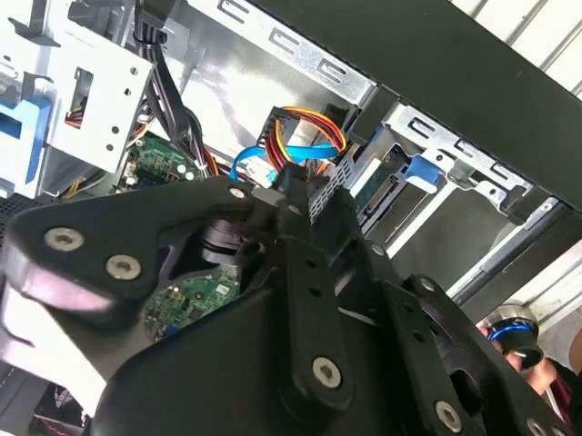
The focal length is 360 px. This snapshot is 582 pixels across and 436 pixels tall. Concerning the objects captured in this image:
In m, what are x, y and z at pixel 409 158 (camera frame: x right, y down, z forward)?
(0.062, -0.030, 0.185)

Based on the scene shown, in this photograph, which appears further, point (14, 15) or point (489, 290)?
point (489, 290)

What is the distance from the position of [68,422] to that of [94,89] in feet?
1.01

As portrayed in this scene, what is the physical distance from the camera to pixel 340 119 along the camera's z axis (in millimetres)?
293

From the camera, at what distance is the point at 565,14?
28.4 cm

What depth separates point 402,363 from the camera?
0.248 feet

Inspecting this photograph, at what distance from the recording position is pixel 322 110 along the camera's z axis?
0.32m

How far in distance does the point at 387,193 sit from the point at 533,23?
0.23 metres

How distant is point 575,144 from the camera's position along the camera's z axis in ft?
0.51

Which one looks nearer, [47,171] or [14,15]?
[14,15]

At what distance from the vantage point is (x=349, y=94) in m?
0.15

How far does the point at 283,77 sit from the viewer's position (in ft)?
1.01

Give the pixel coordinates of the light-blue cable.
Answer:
(240, 158)

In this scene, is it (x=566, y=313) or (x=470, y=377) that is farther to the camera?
(x=566, y=313)

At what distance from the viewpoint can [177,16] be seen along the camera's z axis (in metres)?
0.25

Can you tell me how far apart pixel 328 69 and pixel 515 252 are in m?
0.14

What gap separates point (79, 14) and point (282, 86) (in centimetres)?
18.4

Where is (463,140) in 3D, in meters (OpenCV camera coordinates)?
(0.077, -0.034, 0.158)
